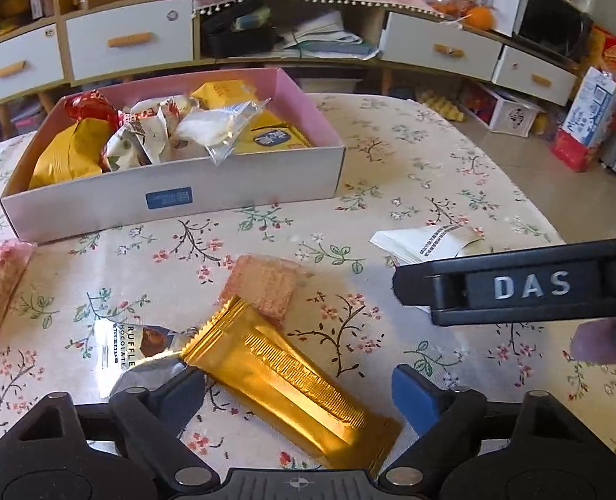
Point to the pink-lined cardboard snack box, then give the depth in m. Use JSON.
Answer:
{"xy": [174, 198], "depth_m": 0.236}

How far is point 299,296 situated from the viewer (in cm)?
21.2

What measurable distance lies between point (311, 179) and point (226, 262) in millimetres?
90

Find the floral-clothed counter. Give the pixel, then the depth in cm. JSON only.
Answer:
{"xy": [420, 155], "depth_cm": 35.9}

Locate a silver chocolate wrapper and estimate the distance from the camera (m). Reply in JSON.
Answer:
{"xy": [130, 352], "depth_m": 0.151}

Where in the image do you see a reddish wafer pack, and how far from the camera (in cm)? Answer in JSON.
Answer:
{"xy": [266, 285], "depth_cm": 18.8}

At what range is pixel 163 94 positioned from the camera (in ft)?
1.165

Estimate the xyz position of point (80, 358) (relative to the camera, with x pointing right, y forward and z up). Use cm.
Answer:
(-12.8, 16.6, -5.8)

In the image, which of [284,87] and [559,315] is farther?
[284,87]

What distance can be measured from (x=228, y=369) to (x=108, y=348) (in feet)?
0.219

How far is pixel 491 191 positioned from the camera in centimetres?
33.2

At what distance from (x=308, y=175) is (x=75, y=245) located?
0.179 m

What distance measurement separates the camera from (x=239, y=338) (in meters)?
0.159

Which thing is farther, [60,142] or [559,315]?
[60,142]

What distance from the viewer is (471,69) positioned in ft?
3.564

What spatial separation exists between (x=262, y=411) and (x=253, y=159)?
161mm

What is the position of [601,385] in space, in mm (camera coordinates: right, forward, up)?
(214, 182, -90)

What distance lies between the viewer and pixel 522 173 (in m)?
1.127

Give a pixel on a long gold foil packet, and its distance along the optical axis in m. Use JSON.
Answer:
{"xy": [294, 381], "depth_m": 0.151}

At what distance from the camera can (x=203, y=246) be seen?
0.230m

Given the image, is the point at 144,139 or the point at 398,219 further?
the point at 398,219

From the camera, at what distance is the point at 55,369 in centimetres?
15.8
